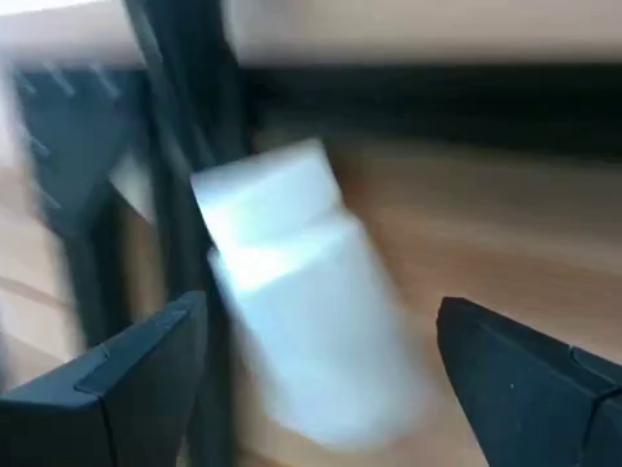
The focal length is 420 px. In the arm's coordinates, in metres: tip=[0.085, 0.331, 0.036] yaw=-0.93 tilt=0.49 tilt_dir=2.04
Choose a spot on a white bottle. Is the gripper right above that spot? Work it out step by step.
White bottle: at (296, 263)
Where the gripper would land: (329, 303)
Gap right in the image ≈ -0.008 m
Gap up in the image ≈ 0.011 m
Image right, in the arm's axes = (cos(yaw), sin(yaw)) = (cos(-0.93), sin(-0.93)) = (0.598, -0.802)
Image up, in the arm's axes = (-sin(yaw), cos(yaw)) = (0.802, 0.598)
Move = gap right × image right + gap up × image up = -0.008 × (0.598, -0.802) + 0.011 × (0.802, 0.598) = (0.004, 0.013) m
New position = tip + move = (0.085, 0.331) + (0.004, 0.013) = (0.089, 0.344) m
Length of the move = √(0.004² + 0.013²) = 0.014 m
Lined up (within 0.02 m)? 0.014 < 0.02, so yes
